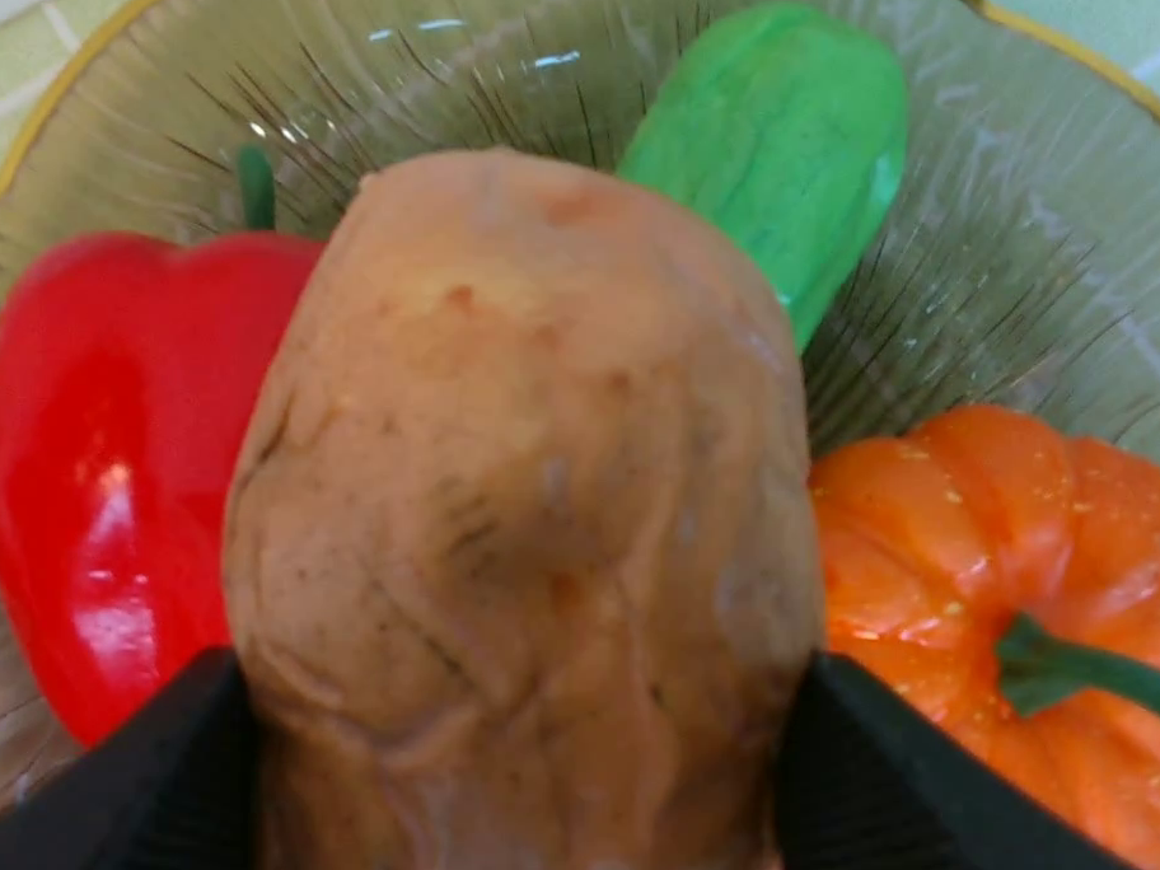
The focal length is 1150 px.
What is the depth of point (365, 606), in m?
0.096
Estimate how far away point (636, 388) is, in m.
0.099
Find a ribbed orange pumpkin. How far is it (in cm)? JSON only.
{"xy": [1028, 575], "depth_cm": 17.1}
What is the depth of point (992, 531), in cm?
17.0
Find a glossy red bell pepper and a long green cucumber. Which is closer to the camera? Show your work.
Glossy red bell pepper: at (102, 487), depth: about 15.6 cm
Long green cucumber: at (775, 145), depth: about 18.2 cm
Depths: 15.6 < 18.2
Closer to the camera: glossy red bell pepper
